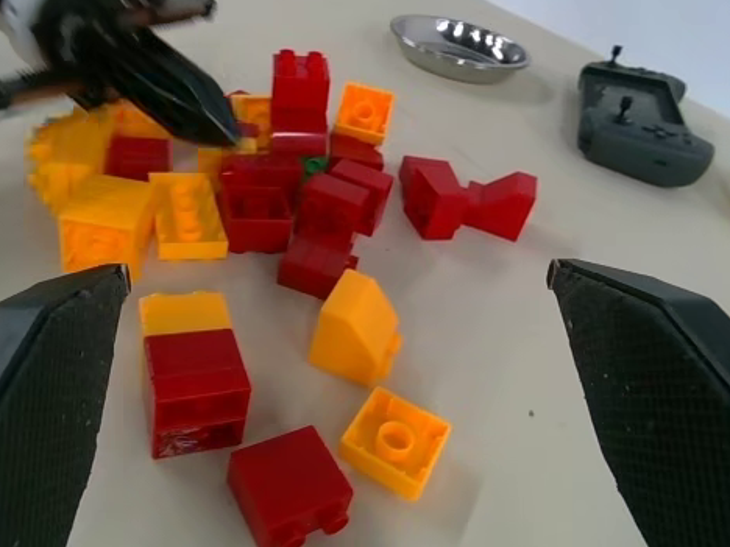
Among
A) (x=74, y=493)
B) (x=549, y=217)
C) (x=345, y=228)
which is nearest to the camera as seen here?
(x=74, y=493)

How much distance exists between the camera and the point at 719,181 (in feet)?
1.683

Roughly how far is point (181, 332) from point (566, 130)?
42.6 cm

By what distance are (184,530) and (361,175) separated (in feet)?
0.648

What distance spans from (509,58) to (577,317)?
22.25 inches

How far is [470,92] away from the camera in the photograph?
1.818ft

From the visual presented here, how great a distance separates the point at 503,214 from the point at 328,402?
0.572 ft

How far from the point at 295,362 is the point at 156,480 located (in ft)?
0.245

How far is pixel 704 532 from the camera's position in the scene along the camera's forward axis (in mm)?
72

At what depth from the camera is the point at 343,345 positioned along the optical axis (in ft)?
0.796

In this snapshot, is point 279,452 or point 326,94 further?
point 326,94

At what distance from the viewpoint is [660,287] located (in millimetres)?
85

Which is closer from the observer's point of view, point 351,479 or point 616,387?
point 616,387

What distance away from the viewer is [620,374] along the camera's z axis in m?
0.087

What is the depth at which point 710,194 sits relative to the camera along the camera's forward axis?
1.601 ft

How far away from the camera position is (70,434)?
0.077 meters

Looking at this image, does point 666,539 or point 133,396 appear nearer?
point 666,539

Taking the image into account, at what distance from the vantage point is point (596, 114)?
19.04 inches

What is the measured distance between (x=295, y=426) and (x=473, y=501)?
0.068 meters

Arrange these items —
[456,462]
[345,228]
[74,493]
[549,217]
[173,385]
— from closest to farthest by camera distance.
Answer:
[74,493] < [173,385] < [456,462] < [345,228] < [549,217]

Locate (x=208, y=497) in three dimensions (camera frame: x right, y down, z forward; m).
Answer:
(-0.051, 0.073, 0.198)

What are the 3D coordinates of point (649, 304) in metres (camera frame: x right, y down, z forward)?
(0.036, 0.004, 0.080)

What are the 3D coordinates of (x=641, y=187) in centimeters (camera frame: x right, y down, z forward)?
(20.7, -6.5, 47.2)
